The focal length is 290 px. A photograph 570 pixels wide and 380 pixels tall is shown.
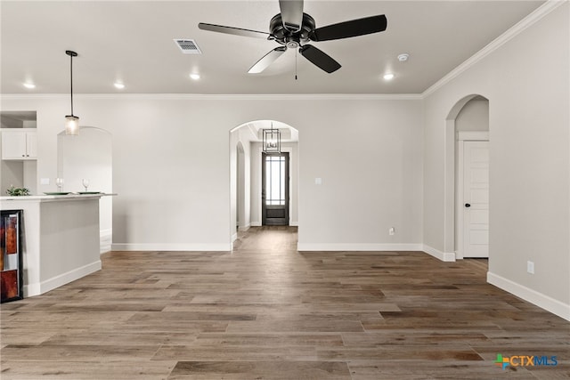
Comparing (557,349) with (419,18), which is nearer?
(557,349)

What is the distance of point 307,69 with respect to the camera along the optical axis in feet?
13.7

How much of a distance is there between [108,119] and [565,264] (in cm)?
669

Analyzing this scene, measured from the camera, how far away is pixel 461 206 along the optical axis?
4.70 metres

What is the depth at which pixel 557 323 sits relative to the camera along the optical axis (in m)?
2.44

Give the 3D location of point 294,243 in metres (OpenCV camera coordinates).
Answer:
(0.20, 1.14, 6.20)

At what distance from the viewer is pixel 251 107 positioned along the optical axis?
5426mm

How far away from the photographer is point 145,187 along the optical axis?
541 cm

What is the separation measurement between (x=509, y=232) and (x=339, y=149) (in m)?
2.91

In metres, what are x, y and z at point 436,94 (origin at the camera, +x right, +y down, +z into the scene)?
(2.54, -1.59, 4.88)

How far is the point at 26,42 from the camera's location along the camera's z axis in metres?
3.43

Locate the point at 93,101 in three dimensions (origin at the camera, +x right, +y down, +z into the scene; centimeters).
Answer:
(-352, -164, 536)

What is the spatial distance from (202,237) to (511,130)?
4.84 metres

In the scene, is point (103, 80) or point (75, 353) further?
point (103, 80)

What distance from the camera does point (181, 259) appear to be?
473 cm

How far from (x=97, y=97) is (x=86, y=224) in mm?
2735

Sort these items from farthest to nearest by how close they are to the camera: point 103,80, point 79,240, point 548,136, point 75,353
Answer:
point 103,80
point 79,240
point 548,136
point 75,353

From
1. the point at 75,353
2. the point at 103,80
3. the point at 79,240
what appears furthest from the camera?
the point at 103,80

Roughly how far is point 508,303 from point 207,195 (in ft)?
15.0

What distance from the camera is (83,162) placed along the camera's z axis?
287 inches

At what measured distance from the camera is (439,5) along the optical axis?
274 centimetres

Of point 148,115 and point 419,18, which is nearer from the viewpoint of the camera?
point 419,18

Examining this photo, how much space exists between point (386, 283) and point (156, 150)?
449 centimetres
